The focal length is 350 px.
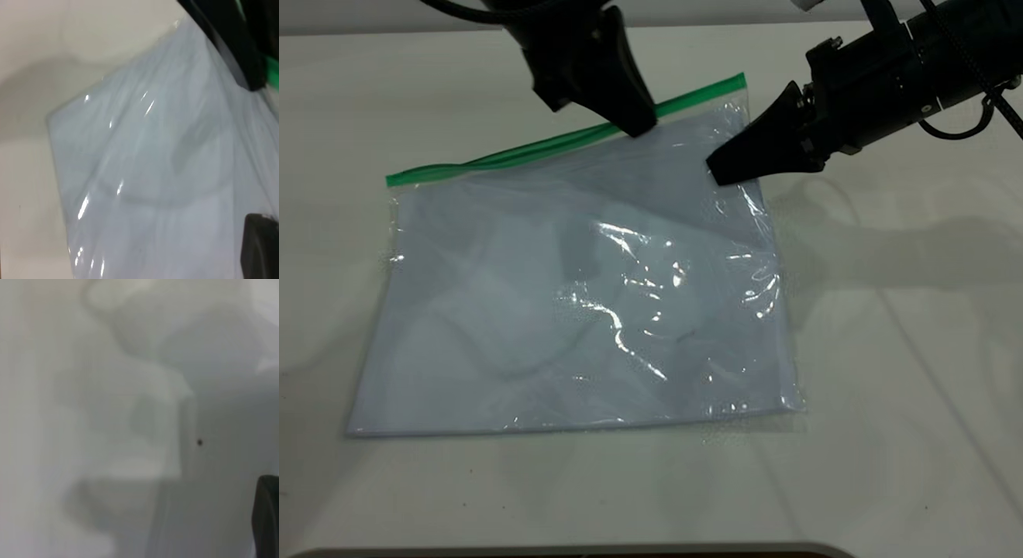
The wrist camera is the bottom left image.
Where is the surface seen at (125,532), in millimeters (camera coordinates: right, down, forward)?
(-9, 77, 240)

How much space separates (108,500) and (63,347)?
119 mm

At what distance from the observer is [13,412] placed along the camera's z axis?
257 mm

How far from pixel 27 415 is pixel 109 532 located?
10.0 centimetres

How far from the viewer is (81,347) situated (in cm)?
27.2

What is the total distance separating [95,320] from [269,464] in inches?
6.73

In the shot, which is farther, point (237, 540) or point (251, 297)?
point (251, 297)

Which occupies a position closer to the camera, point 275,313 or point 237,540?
point 237,540

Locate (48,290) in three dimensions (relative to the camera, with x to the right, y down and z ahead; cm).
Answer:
(-7.0, -9.9, 28.1)

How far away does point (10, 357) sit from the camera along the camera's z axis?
266 mm

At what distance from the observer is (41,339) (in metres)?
0.271

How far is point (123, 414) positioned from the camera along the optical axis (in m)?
0.259

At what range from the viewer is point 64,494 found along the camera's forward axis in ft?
0.812

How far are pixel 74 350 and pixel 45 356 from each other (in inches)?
0.87

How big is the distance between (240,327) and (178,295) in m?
0.056

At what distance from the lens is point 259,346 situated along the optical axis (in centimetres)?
28.1

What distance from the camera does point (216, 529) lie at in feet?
0.799

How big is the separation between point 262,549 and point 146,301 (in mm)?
223

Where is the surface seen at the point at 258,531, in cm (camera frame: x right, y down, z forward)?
(3.8, 3.6, 11.4)

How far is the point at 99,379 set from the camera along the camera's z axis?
0.872 ft
